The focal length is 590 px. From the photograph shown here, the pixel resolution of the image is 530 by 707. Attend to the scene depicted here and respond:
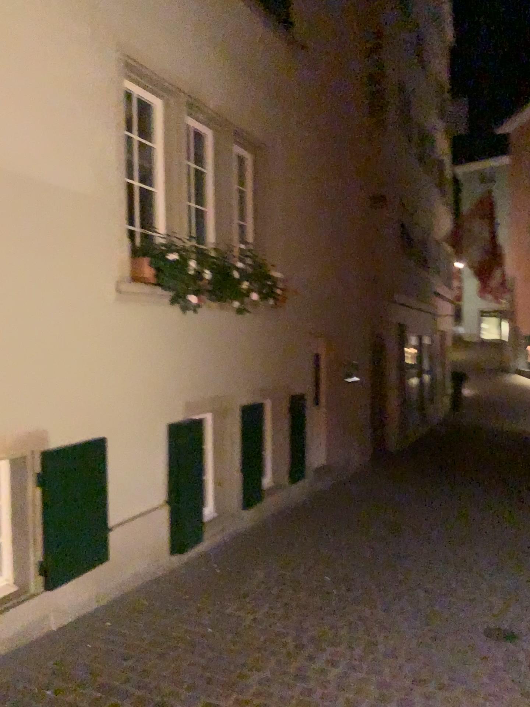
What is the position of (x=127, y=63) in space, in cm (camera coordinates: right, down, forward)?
(-96, -199, 414)

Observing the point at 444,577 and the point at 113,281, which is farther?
the point at 444,577

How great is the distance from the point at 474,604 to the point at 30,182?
3905 millimetres

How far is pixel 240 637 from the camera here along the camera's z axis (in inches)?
136

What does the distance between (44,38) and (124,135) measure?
83 centimetres

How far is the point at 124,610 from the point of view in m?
3.80

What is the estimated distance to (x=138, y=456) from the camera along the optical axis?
4273 millimetres

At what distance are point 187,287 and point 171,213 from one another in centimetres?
83

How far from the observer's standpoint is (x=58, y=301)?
3.57 m

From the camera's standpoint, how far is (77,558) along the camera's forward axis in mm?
3645

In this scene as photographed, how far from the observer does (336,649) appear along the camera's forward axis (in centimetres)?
335

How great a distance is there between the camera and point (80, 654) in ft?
10.6

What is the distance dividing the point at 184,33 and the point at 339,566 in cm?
457

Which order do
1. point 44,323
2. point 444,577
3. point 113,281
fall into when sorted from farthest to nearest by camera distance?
point 444,577
point 113,281
point 44,323

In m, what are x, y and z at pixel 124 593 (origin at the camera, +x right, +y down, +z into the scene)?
(-0.96, 1.71, 4.05)

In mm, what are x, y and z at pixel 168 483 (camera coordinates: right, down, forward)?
(-731, 1053, 4512)

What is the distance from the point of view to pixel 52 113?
11.5 feet

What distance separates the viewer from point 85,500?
12.1ft

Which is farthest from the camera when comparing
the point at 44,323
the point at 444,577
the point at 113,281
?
the point at 444,577

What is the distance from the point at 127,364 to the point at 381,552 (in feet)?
8.66

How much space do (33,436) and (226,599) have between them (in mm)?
1716

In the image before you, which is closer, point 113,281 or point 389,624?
point 389,624
